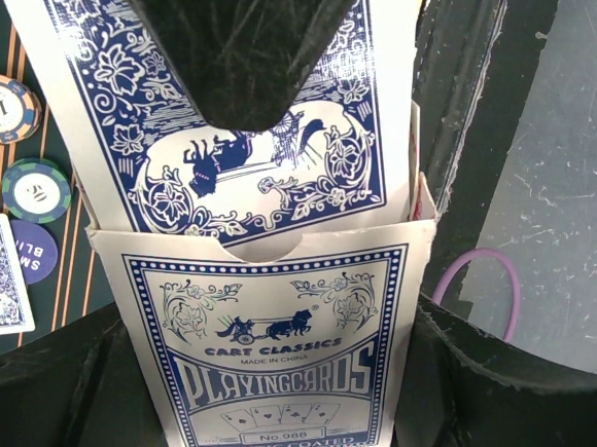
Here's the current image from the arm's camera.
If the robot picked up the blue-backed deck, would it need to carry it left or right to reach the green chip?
left
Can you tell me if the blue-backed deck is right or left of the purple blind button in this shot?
right
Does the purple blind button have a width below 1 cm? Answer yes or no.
no
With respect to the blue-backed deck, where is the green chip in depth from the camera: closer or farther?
farther
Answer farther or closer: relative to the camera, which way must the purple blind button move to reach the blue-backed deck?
closer
